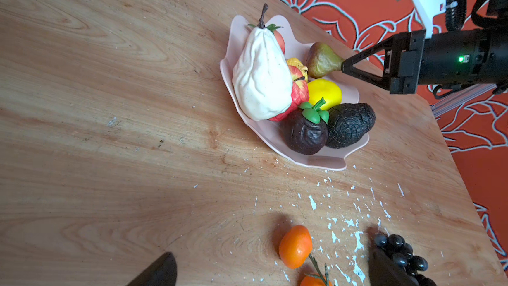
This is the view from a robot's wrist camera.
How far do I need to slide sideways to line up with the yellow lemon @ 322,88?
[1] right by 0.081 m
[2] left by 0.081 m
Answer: [1] right by 0.081 m
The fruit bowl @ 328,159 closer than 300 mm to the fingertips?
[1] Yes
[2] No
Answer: [1] Yes
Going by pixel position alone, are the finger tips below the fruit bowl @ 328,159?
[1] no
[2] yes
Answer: [2] yes
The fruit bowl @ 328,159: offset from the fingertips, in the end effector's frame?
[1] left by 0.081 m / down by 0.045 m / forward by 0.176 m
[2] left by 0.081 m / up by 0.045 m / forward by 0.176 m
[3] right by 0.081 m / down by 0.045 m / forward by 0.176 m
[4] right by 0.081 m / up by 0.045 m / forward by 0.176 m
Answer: [3] right by 0.081 m / down by 0.045 m / forward by 0.176 m
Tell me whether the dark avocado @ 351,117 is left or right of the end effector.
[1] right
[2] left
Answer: [1] right
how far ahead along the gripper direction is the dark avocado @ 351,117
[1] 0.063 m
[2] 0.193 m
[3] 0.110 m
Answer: [2] 0.193 m
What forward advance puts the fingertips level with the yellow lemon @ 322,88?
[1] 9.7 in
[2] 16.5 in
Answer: [1] 9.7 in
